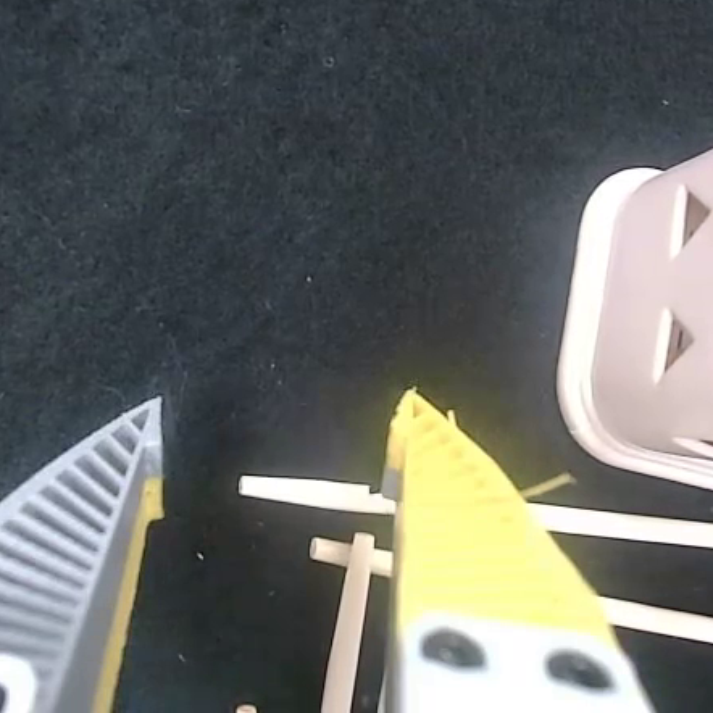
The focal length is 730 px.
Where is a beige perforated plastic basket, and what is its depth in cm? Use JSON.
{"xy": [671, 366], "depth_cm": 14.2}
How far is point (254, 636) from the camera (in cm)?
14.9
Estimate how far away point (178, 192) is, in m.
0.159
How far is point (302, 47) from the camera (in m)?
0.169
